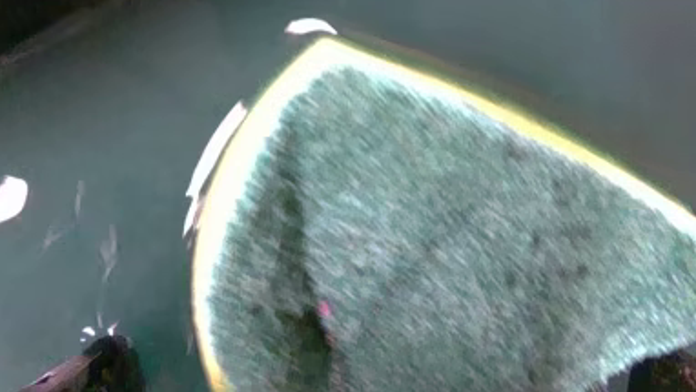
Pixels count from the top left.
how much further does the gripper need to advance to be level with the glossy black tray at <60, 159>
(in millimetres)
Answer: 12 mm
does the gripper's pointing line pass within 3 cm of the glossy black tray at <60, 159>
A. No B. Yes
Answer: A
